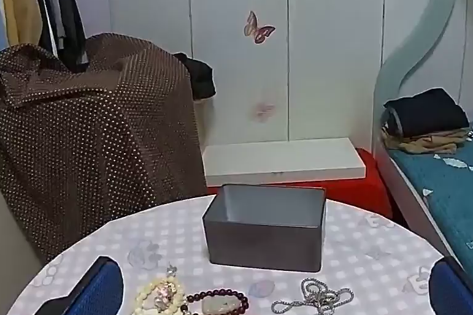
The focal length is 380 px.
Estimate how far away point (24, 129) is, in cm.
82.7
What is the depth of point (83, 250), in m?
0.49
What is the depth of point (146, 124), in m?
0.92
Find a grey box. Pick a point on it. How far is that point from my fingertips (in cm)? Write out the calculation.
Where the fingertips would meet: pixel (278, 258), depth ≈ 12.9 cm
Grey box: pixel (253, 226), depth ≈ 43.3 cm
Forward = object depth − fingertip depth = 43.3 − 12.9 = 30.4 cm
Right of the fingertips ≈ -2.7 cm
Down from the fingertips ≈ 4.7 cm
Distance = √(forward² + right² + down²) = √(30.4² + (-2.7)² + 4.7²) = 30.9 cm
